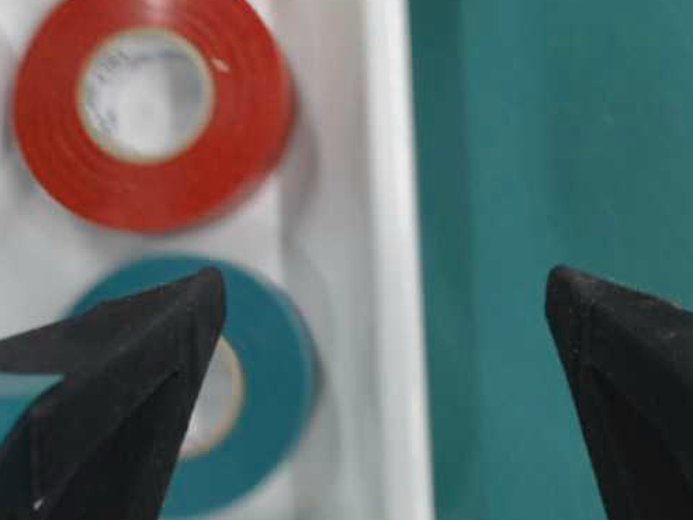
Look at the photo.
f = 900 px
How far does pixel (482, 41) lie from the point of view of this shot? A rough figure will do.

Close to 0.25 metres.

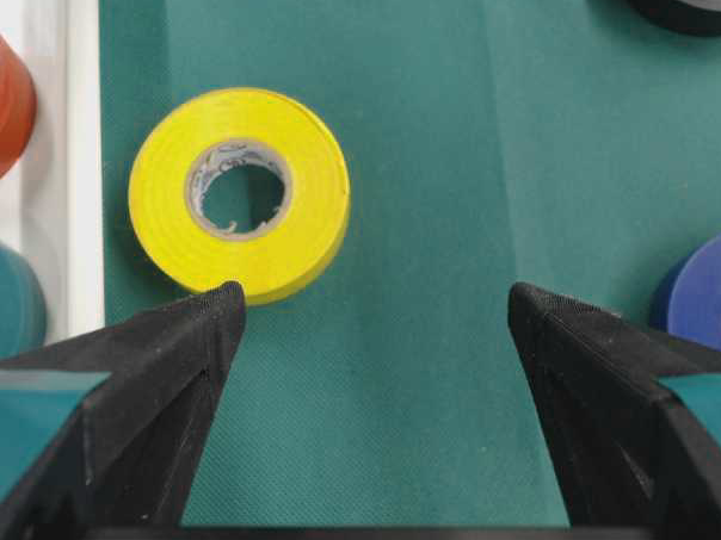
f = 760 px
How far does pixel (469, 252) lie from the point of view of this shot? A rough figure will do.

Close to 0.27 metres.

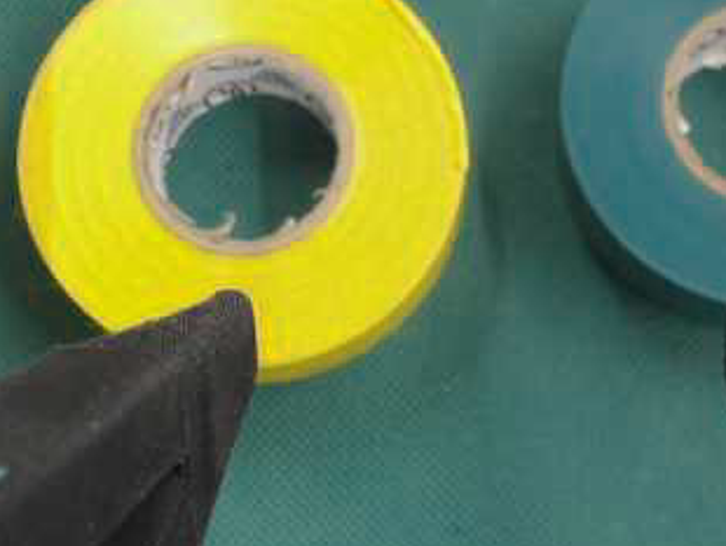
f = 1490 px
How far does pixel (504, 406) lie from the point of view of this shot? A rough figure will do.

Close to 0.25 metres.

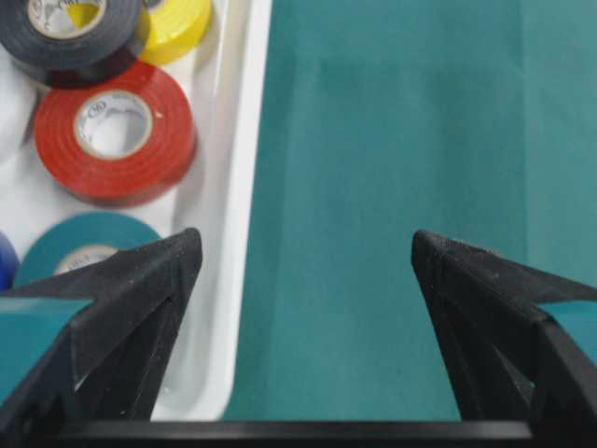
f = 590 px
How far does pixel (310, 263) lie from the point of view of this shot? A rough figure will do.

Close to 0.29 metres.

